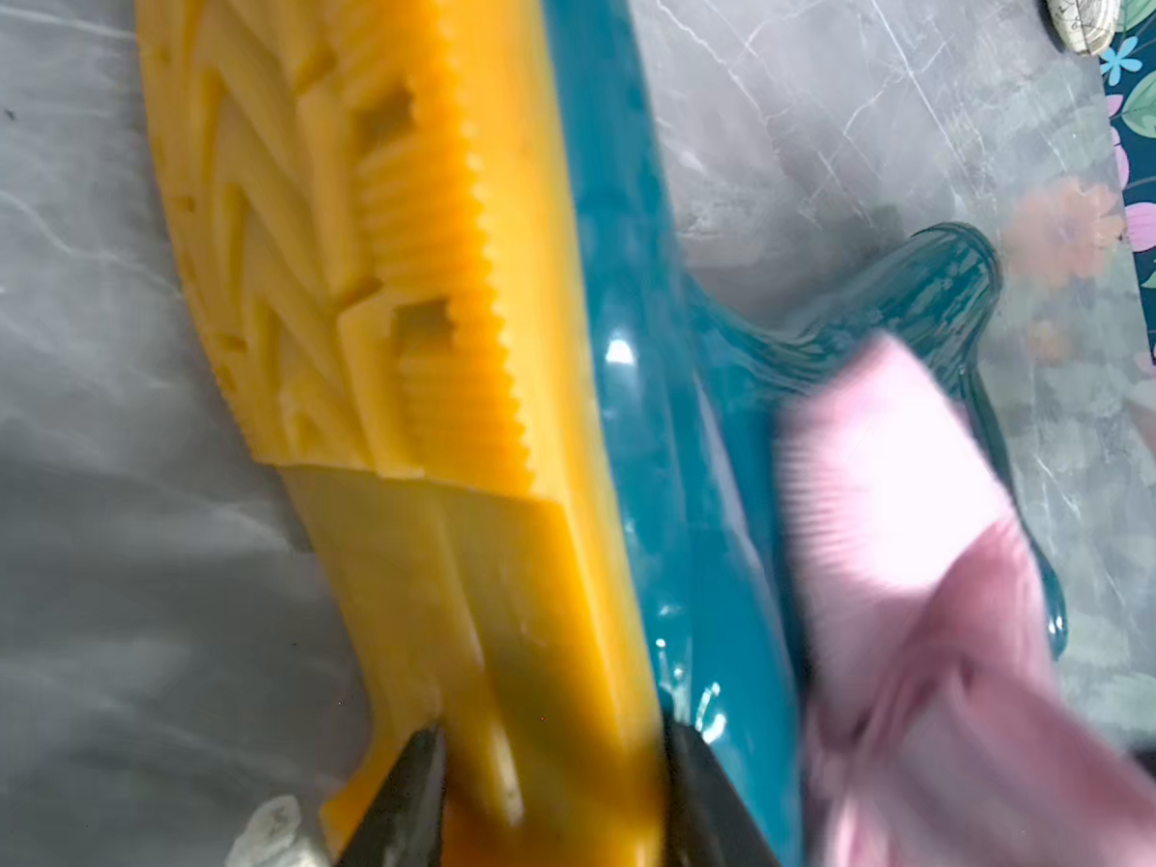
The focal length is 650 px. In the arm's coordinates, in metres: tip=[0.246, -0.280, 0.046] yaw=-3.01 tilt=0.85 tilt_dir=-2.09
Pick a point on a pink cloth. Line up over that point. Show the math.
Pink cloth: pixel (913, 580)
Going straight down, the gripper lands at: (566, 757)
Error right in the picture ≈ 0.084 m
Error up in the picture ≈ 0.019 m
Picture right, in the arm's axes = (cos(yaw), sin(yaw)) = (cos(-3.01), sin(-3.01)) = (-0.991, -0.131)
Picture up, in the arm's axes = (-sin(yaw), cos(yaw)) = (0.131, -0.991)
Move = error right × picture right + error up × picture up = 0.084 × (-0.991, -0.131) + 0.019 × (0.131, -0.991) = (-0.081, -0.030) m
New position = tip + move = (0.246, -0.280) + (-0.081, -0.030) = (0.165, -0.310) m
Distance to move = √((-0.081)² + (-0.030)²) = 0.086 m
Lined up to begin with (within 0.02 m)? 0.086 ≥ 0.02, so no
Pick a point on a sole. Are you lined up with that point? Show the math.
Sole: pixel (339, 6)
Going straight down, the gripper lands at: (566, 757)
Error right in the picture ≈ -0.045 m
Error up in the picture ≈ 0.078 m
Picture right, in the arm's axes = (cos(yaw), sin(yaw)) = (cos(-3.01), sin(-3.01)) = (-0.991, -0.131)
Picture up, in the arm's axes = (-sin(yaw), cos(yaw)) = (0.131, -0.991)
Move = error right × picture right + error up × picture up = -0.045 × (-0.991, -0.131) + 0.078 × (0.131, -0.991) = (0.055, -0.071) m
New position = tip + move = (0.246, -0.280) + (0.055, -0.071) = (0.301, -0.351) m
Distance to move = √(0.055² + (-0.071)²) = 0.090 m
Lined up (within 0.02 m)? 0.090 ≥ 0.02, so no
